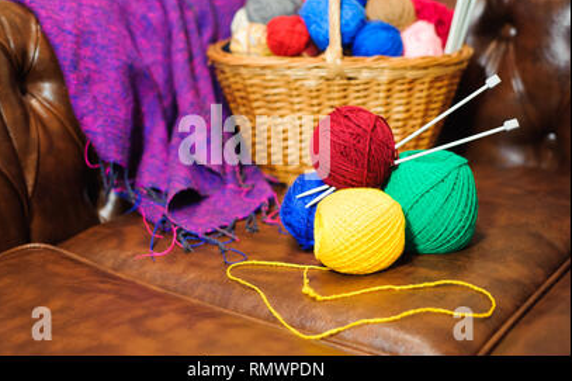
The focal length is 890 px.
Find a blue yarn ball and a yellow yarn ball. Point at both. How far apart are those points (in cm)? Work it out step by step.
Blue yarn ball: pixel (298, 210), depth: about 100.7 cm
Yellow yarn ball: pixel (359, 231), depth: about 92.6 cm
Offset in the image plane: about 6.1 cm
Depth offset = 100.7 - 92.6 = 8.1 cm
Total distance = sqrt(offset in the image plane^2 + depth offset^2) = sqrt(6.1^2 + 8.1^2) = 10.1 cm
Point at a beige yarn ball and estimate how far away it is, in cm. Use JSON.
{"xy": [391, 9], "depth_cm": 118.8}
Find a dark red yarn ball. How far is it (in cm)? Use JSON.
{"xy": [354, 149], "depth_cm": 98.3}
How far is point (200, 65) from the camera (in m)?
1.266
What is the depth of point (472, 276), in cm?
93.8
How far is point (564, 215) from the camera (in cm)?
110.1
